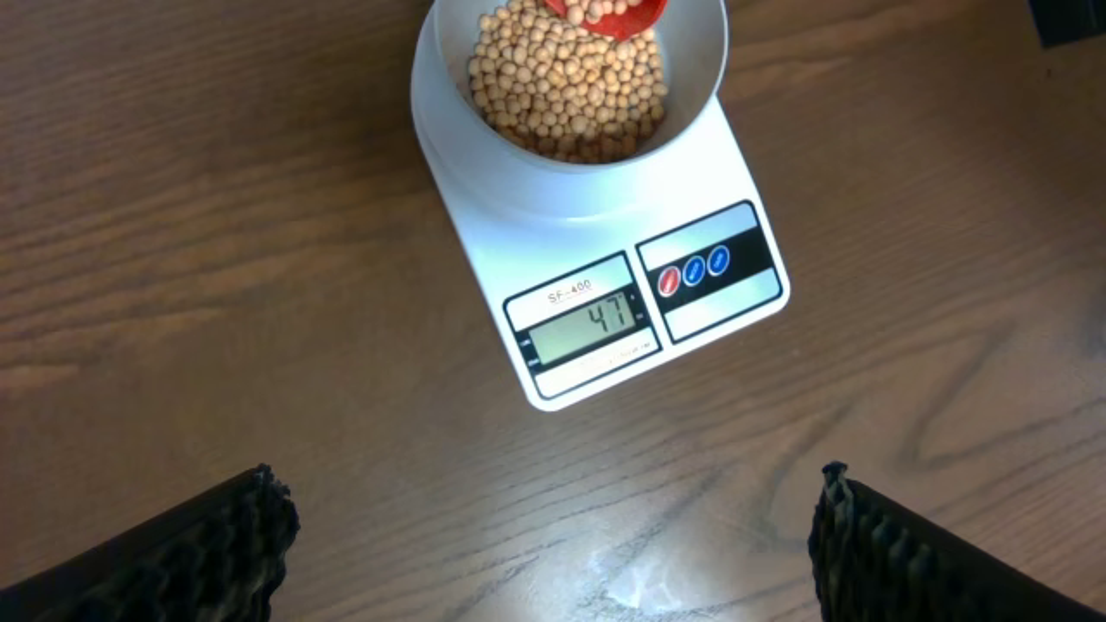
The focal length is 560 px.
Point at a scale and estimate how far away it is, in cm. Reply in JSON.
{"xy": [624, 253], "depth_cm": 28.5}
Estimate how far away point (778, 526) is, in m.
0.306
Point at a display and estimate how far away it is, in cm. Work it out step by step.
Pixel: (600, 318)
Opposite edges: (536, 347), (628, 308)
Size in pixels = sqrt((628 - 536)^2 + (347 - 308)^2) = 100 px
True size ≈ 5.1 cm
Distance = focal length * true size / size in pixels = 560 * 5.1 / 100 = 28.6 cm
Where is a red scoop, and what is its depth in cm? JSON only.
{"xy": [619, 26], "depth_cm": 22.0}
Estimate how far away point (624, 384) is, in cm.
30.3
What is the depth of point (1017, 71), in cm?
34.1
